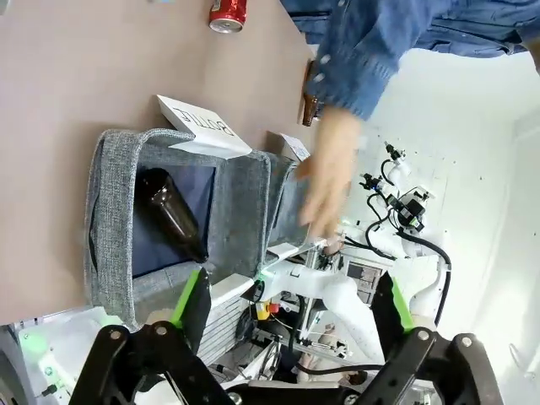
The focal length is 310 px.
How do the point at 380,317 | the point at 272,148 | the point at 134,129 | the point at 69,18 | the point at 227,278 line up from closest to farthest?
the point at 380,317
the point at 69,18
the point at 134,129
the point at 227,278
the point at 272,148

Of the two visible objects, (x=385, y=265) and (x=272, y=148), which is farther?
(x=385, y=265)

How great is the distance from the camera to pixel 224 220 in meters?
0.55

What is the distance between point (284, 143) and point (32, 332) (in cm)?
69.4

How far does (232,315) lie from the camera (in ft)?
3.56

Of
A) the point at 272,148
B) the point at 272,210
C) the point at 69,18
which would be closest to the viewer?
the point at 69,18

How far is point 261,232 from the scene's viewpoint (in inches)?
20.68

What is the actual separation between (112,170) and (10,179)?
0.356ft

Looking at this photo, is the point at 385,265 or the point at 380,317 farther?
the point at 385,265

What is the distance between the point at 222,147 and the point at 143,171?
0.11 meters

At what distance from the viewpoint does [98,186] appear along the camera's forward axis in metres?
0.30

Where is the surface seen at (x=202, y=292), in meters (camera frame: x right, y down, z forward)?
(-0.030, 0.038, 0.130)

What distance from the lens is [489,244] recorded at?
2.90m

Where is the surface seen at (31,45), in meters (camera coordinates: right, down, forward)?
(-0.221, -0.150, 0.191)

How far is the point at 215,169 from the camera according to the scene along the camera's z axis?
1.713ft

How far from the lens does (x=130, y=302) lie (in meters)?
0.28

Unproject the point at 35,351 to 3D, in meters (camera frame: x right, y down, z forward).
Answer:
(-0.275, 0.169, 0.253)

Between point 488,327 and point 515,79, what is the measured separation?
2771 millimetres

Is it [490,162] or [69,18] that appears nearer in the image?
[69,18]

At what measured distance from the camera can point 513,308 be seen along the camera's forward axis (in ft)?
8.39

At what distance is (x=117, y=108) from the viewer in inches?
12.37

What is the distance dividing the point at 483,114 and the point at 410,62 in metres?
1.10

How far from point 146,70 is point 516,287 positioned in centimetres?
386.7
